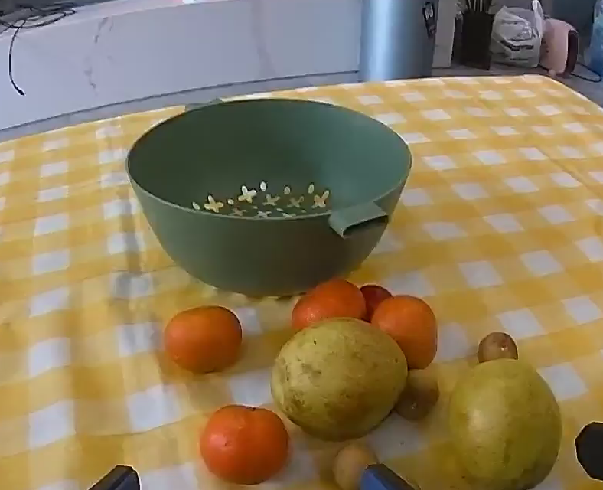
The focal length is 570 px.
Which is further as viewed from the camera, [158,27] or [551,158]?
[158,27]

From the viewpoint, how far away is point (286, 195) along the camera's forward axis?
1.618ft

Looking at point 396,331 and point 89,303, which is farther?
point 89,303

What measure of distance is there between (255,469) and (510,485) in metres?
0.13

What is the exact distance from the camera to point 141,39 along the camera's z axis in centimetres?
167.3

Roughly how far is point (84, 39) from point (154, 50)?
8.84 inches

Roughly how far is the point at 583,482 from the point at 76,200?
1.511 feet

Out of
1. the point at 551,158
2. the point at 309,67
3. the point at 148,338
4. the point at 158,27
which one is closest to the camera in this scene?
the point at 148,338

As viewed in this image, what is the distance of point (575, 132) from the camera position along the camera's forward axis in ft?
2.19

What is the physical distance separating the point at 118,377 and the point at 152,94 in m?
1.61

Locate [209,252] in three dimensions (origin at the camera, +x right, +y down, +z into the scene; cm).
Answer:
(-5.5, 0.4, 34.0)

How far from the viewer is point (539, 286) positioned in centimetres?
41.0

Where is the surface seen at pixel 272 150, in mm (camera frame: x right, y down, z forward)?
(-23, -81, 483)

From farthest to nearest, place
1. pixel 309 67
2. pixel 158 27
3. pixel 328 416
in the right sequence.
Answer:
pixel 309 67 > pixel 158 27 > pixel 328 416

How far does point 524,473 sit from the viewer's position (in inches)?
9.61

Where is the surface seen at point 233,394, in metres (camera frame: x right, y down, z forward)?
(-0.039, 0.086, 0.319)

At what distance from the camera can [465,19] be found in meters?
2.08

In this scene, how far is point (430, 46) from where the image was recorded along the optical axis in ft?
5.81

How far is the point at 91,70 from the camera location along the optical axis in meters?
1.66

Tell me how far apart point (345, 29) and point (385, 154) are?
1.62 m

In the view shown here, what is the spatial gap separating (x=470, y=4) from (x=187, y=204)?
2.04m

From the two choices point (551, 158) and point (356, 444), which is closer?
point (356, 444)

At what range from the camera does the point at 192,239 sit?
0.34 metres
